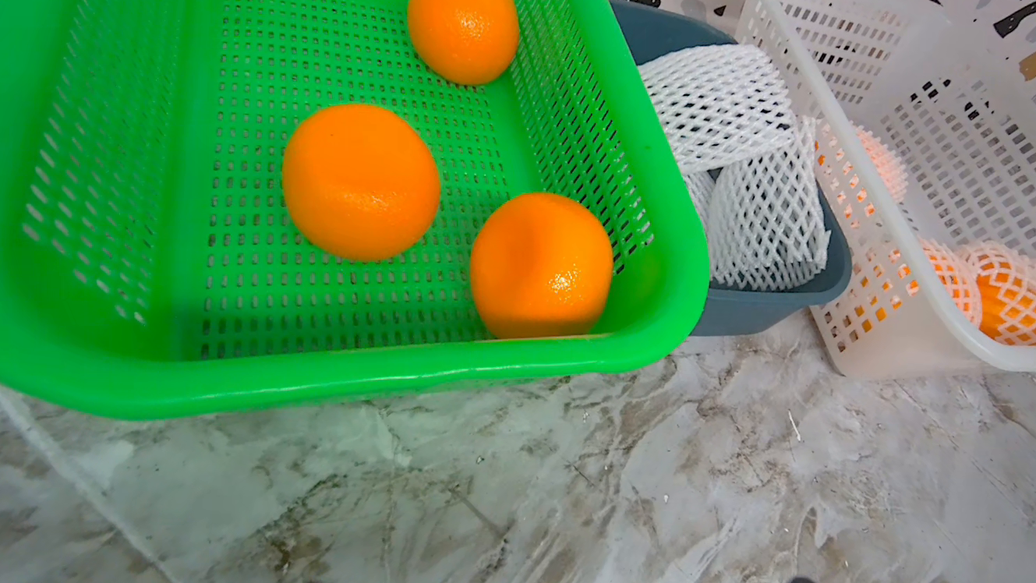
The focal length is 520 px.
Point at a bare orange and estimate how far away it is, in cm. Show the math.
Position in the image: (358, 163)
Edges: (282, 183), (440, 183)
Apparent size = 440 - 282 = 158 px
Actual size ~ 7.0 cm
Distance from the camera = focal length * actual size / apparent size = 520 * 7.0 / 158 = 23.0 cm
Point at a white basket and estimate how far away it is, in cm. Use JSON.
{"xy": [872, 55], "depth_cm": 50.0}
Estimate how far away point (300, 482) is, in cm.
22.7
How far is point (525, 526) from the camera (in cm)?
24.9
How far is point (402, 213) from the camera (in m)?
0.248
